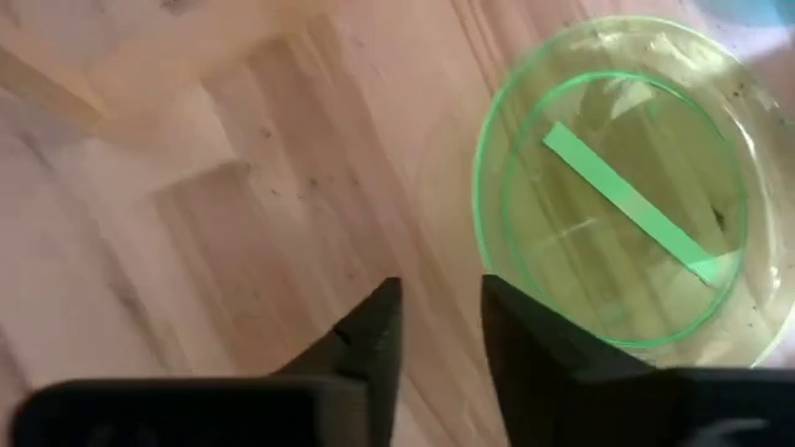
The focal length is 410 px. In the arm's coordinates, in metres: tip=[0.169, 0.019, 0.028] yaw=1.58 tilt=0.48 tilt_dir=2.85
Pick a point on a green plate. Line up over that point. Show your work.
Green plate: at (621, 186)
Going straight down, the gripper lands at: (413, 284)
Offset right in the image ≈ 0.095 m
Offset up in the image ≈ 0.042 m
Image right, in the arm's axes = (cos(yaw), sin(yaw)) = (cos(1.58), sin(1.58)) = (-0.009, 1.000)
Image up, in the arm's axes = (-sin(yaw), cos(yaw)) = (-1.000, -0.009)
Move = offset right × image right + offset up × image up = 0.095 × (-0.009, 1.000) + 0.042 × (-1.000, -0.009) = (-0.043, 0.095) m
New position = tip + move = (0.169, 0.019) + (-0.043, 0.095) = (0.126, 0.114) m
Length of the move = √((-0.043)² + 0.095²) = 0.104 m
Lined up before moving (within 0.02 m)? 0.104 ≥ 0.02, so no
